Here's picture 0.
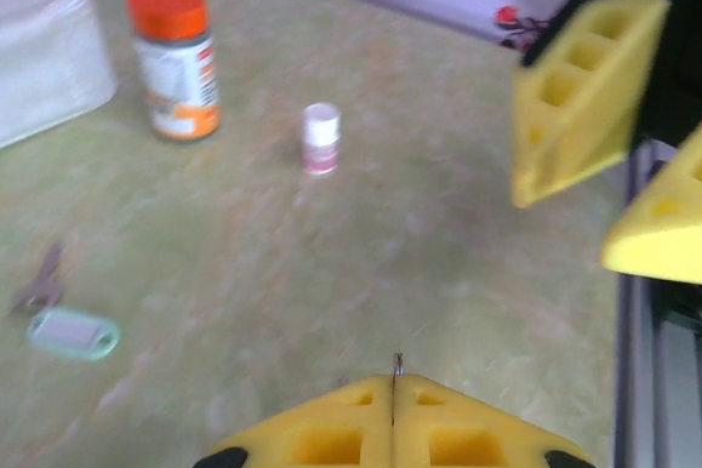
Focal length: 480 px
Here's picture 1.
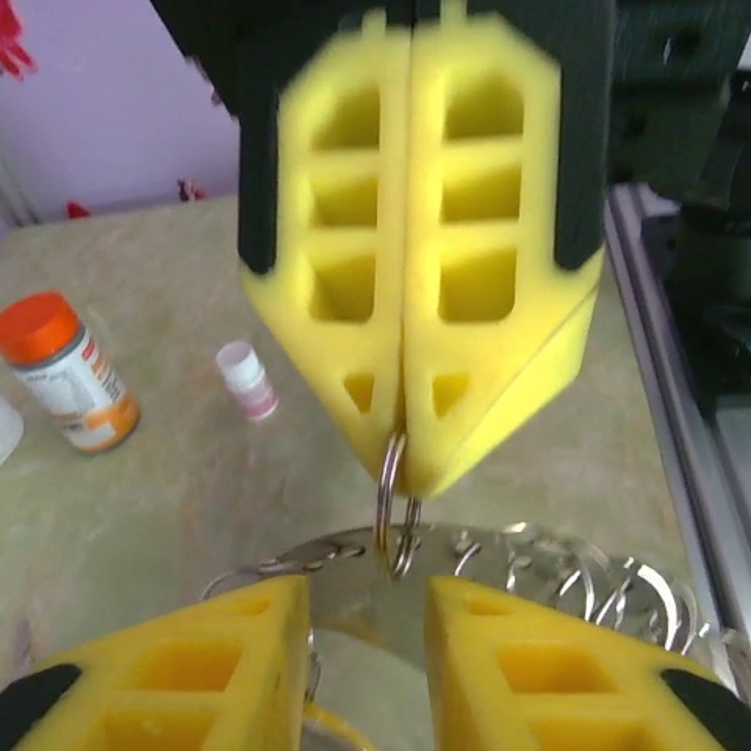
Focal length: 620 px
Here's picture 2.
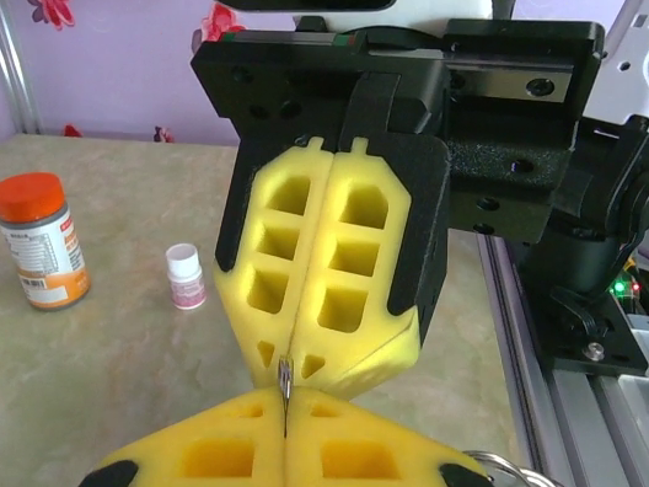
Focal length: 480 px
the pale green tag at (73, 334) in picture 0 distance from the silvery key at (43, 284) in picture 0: 2 inches
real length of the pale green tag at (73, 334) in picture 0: 2 inches
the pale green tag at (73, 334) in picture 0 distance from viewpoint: 10 inches
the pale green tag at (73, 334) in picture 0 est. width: 1 inch
